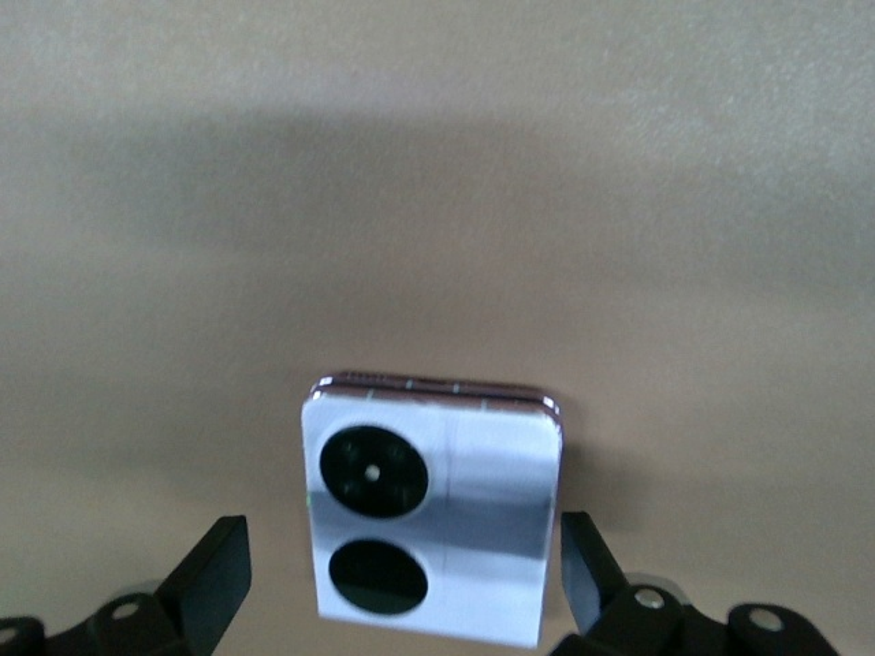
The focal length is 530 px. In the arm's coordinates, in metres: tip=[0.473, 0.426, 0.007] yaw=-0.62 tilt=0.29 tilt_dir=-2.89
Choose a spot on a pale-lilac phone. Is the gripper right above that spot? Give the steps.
Pale-lilac phone: at (434, 525)
Going straight down, the gripper lands at: (405, 522)
Gap right in the image: about 0.011 m
Gap up in the image: about 0.008 m
Image right, in the arm's axes = (cos(yaw), sin(yaw)) = (cos(-0.62), sin(-0.62)) = (0.814, -0.581)
Image up, in the arm's axes = (-sin(yaw), cos(yaw)) = (0.581, 0.814)
Move = gap right * image right + gap up * image up = 0.011 * (0.814, -0.581) + 0.008 * (0.581, 0.814) = (0.014, 0.000) m
Target = tip + move = (0.473, 0.426) + (0.014, 0.000) = (0.487, 0.426) m
Distance to move = sqrt(0.014^2 + 0.000^2) = 0.014 m
Lined up (within 0.02 m)? 0.014 < 0.02, so yes
